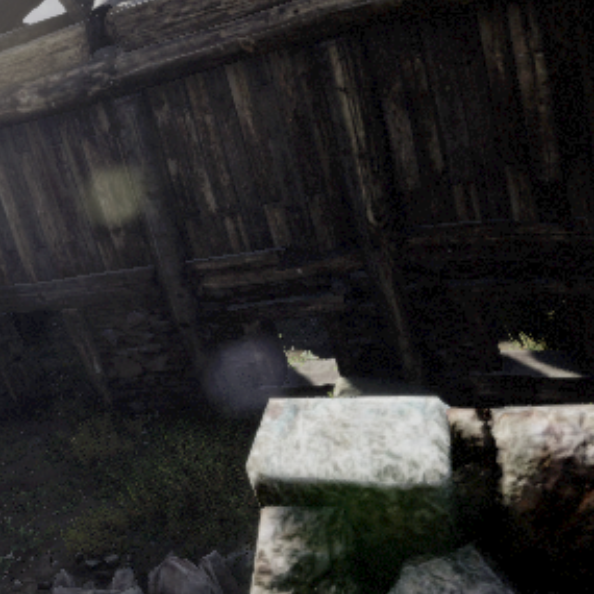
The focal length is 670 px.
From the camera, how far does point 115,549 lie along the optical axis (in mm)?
6756

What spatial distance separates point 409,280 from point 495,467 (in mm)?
5994

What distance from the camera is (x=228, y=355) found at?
8.40m

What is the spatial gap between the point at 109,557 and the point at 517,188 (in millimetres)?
5410

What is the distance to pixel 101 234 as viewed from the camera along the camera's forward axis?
314 inches

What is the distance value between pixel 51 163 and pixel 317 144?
3.25m

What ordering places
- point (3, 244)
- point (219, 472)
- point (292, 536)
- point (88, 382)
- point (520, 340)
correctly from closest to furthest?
point (292, 536) → point (219, 472) → point (3, 244) → point (520, 340) → point (88, 382)

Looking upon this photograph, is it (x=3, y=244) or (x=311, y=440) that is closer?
(x=311, y=440)

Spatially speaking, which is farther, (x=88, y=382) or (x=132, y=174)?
(x=88, y=382)

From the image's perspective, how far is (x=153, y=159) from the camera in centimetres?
733

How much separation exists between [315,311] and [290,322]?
113 inches

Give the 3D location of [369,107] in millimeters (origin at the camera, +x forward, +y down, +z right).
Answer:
(6689, -1866, 660)

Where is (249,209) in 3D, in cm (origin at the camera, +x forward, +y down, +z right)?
(747, -100, -58)

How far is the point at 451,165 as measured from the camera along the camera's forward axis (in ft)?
22.4

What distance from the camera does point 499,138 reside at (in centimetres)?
668

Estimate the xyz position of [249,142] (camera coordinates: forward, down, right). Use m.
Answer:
(7.09, -1.66, -0.55)

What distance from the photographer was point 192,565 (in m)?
5.68

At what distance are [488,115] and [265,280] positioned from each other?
288 centimetres

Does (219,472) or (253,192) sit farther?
(253,192)

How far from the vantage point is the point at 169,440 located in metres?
7.82

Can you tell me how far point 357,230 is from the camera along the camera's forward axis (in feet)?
24.0

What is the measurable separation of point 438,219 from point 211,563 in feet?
13.1

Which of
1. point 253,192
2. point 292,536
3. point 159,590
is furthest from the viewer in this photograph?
point 253,192
